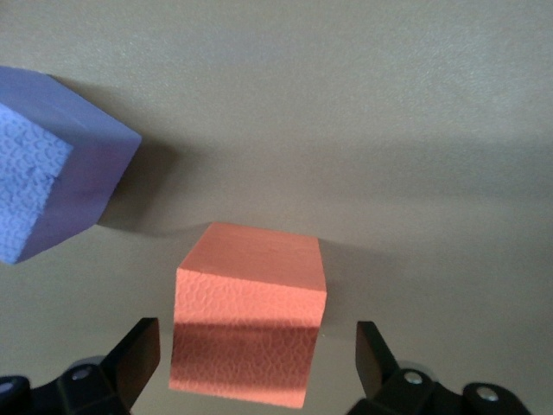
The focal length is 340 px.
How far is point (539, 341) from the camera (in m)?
0.203
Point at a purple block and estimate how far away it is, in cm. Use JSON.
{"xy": [52, 194], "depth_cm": 12.6}
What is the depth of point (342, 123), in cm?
17.2
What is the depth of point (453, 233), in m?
0.186
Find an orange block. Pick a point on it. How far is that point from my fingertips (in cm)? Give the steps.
Where the fingertips would meet: pixel (258, 337), depth ≈ 16.4 cm
Orange block: pixel (250, 323), depth ≈ 13.2 cm
Forward = object depth - fingertip depth = 13.2 - 16.4 = -3.2 cm
Right of the fingertips ≈ -0.1 cm
Down from the fingertips ≈ -1.8 cm
Distance = √(forward² + right² + down²) = √((-3.2)² + (-0.1)² + (-1.8)²) = 3.7 cm
